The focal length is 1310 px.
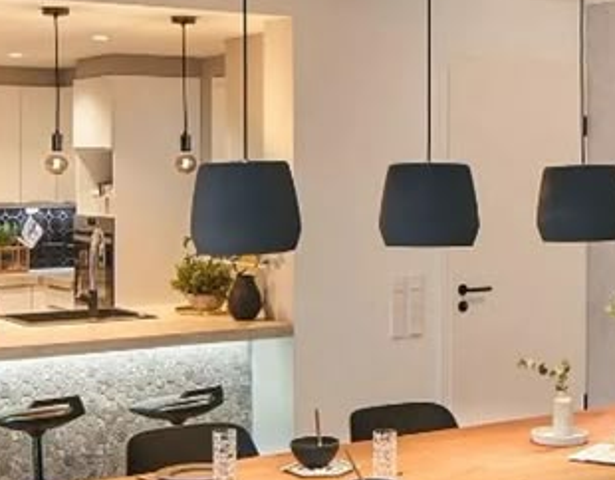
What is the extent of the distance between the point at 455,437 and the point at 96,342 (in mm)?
1621

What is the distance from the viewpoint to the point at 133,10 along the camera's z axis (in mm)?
5610

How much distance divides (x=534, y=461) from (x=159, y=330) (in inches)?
79.6

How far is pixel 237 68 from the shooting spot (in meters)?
6.89

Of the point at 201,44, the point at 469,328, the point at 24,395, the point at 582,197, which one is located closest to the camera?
the point at 582,197

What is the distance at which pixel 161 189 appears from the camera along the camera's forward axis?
816 centimetres

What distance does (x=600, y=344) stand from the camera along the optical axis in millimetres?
6883

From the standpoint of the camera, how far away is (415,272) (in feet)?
20.4

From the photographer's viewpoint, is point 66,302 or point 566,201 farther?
point 66,302

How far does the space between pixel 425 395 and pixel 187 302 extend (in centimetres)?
121

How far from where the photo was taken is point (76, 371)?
217 inches

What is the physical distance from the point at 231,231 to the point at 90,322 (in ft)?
8.76

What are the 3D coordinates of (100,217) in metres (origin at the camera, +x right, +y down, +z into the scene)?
(-1.32, -0.14, 8.29)

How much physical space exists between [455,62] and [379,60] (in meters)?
0.47

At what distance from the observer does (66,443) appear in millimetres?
5529

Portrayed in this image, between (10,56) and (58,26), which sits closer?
(58,26)

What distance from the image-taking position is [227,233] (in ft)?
10.5

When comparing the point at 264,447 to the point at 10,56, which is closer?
the point at 264,447

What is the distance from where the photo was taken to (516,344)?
6624mm

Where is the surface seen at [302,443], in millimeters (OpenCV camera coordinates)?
(-17, 576, 3766)

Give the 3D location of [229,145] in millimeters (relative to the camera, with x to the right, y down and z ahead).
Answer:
(-430, -516, 7170)

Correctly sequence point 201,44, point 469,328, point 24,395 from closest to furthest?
1. point 24,395
2. point 469,328
3. point 201,44

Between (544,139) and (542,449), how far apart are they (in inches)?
112
